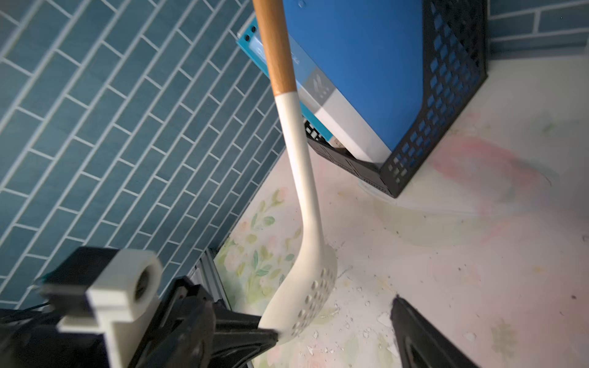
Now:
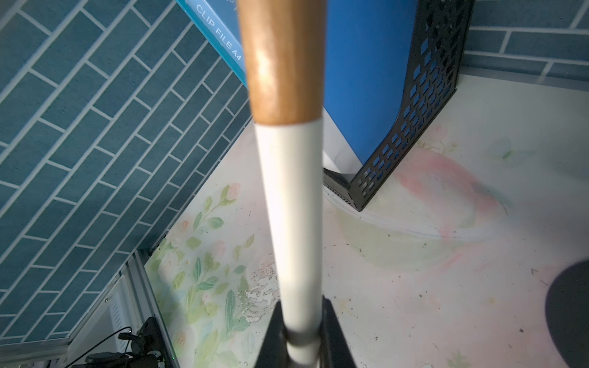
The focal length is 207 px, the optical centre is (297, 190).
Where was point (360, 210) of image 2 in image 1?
[395, 196]
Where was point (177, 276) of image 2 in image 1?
[239, 266]
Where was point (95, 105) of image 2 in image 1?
[183, 133]
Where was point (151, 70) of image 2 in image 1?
[219, 103]
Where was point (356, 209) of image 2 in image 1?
[392, 196]
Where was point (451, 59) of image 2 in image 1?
[473, 48]
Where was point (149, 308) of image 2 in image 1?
[218, 292]
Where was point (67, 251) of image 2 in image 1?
[162, 246]
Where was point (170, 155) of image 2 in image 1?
[232, 168]
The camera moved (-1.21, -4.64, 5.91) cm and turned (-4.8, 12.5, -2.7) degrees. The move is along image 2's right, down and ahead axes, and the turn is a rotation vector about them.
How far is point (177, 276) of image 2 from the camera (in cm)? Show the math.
In image 1: (239, 266)
Lens distortion: small
With the camera's turn undone = (239, 266) rotated by (4.8, -12.5, 2.7) degrees = (185, 249)
Shift in y = 249 − 276 = -27 px
Pixels from centre = 249 − 190 = 59 px
Depth = (focal length × move down − pixels from centre × move ahead) / shift = (207 × (-4.64) − 59 × 5.91) / (-27) = (-960.48 − 348.69) / (-27) = -1309.17 / (-27) = 48.5 cm
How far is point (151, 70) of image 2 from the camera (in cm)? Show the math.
In image 1: (219, 103)
Lens distortion: small, but non-square pixels can throw off triangulation
Estimated depth ≈ 44.0 cm
